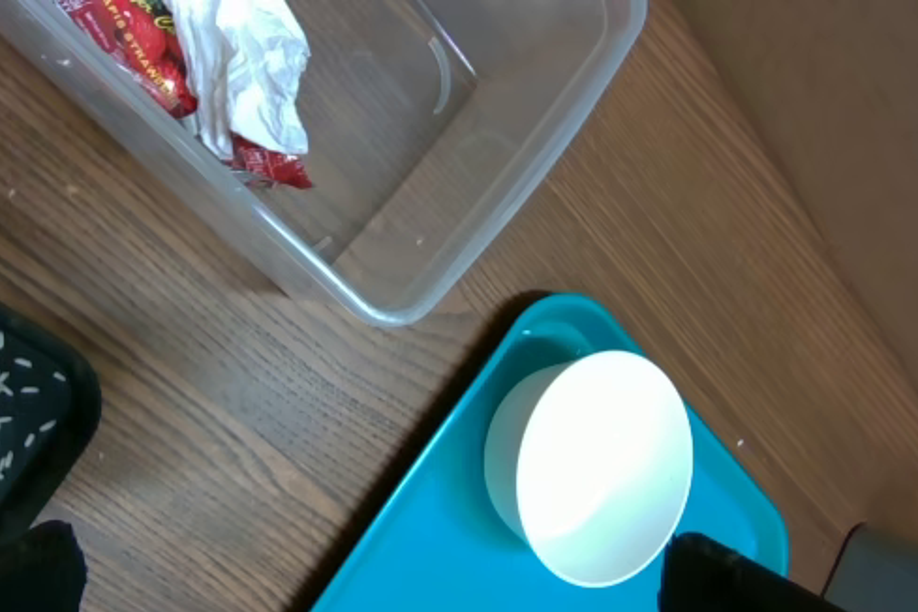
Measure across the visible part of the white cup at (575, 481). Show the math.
Physical span ≈ 11.3 cm
Edge pixels: (518, 533), (675, 390)
Span in the image = √((675 − 518)² + (533 − 390)²) = 212 px
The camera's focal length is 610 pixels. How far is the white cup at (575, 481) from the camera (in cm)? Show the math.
Depth = focal length × physical span / span in the image = 610 × 11.3 / 212 = 32.5 cm
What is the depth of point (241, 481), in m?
0.277
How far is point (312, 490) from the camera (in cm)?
29.2
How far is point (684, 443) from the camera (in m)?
0.328
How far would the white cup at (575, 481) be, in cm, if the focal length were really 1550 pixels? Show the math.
Depth = focal length × physical span / span in the image = 1550 × 11.3 / 212 = 82.6 cm
